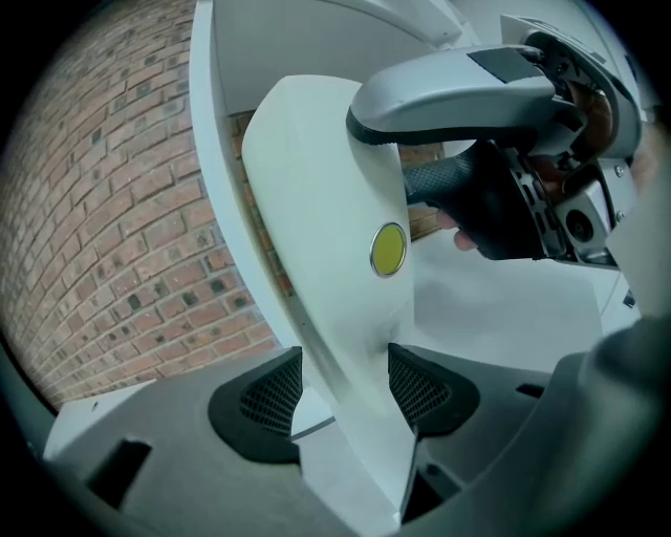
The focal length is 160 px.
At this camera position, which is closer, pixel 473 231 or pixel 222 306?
pixel 473 231

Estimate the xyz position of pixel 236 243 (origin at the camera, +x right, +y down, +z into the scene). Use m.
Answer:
(-0.065, -0.015, 0.087)

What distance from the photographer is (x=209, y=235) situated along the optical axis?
11.82 inches

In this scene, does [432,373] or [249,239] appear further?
[249,239]

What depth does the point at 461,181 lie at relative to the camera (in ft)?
0.256

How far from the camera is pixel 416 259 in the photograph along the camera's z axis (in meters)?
0.468

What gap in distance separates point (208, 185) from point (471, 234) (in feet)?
0.549

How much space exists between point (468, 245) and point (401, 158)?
555 mm

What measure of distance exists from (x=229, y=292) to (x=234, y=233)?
35.8 cm

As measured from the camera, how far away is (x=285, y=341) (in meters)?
0.130

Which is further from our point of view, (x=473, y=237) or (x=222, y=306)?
(x=222, y=306)

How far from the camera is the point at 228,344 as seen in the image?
1.252 feet

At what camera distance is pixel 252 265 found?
0.094m

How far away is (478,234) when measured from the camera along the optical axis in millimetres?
83

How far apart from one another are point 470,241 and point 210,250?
454mm

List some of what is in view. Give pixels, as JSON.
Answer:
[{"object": "cream board", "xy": [314, 189]}]

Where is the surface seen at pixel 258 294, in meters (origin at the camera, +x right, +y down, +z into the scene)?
(-0.058, 0.018, 0.102)

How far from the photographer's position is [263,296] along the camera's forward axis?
0.103 metres
